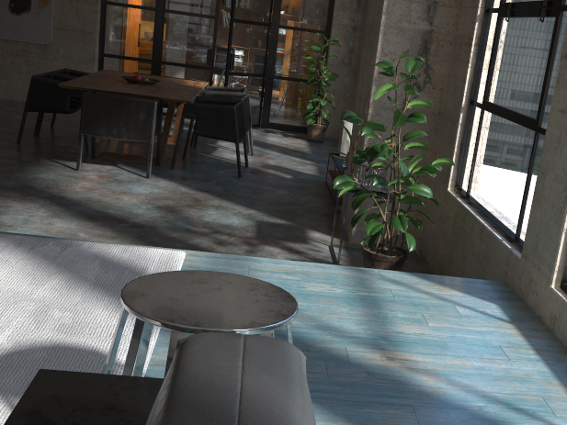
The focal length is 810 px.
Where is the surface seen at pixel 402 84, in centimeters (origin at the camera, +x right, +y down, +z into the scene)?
(92, -98, 625)

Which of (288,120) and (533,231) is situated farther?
(288,120)

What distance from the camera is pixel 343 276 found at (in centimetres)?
405

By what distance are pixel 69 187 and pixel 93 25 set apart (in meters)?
5.63

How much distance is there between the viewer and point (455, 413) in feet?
8.73

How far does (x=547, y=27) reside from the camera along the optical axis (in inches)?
171

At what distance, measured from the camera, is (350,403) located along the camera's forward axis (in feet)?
8.72

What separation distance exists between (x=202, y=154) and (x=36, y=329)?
6.90 m

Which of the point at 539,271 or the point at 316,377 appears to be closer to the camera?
the point at 316,377

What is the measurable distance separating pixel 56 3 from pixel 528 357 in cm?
1054

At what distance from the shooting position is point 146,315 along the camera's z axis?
6.34ft

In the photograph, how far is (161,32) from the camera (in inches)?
493

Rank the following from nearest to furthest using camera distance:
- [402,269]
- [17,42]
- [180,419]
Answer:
[180,419]
[402,269]
[17,42]

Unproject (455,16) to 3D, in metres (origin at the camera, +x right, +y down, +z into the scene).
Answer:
(1.30, -1.47, 6.14)

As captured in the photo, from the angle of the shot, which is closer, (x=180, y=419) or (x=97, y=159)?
(x=180, y=419)

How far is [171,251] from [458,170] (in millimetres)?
2508

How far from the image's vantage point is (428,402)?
2724 mm

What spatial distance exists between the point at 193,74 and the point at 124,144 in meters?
3.18

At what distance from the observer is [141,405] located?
1677 millimetres

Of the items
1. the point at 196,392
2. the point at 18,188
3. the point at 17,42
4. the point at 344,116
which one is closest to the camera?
the point at 196,392

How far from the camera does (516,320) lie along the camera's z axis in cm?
367

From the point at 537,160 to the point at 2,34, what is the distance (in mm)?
9898

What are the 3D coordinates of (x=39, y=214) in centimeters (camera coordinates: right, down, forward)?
(-183, 2, 632)
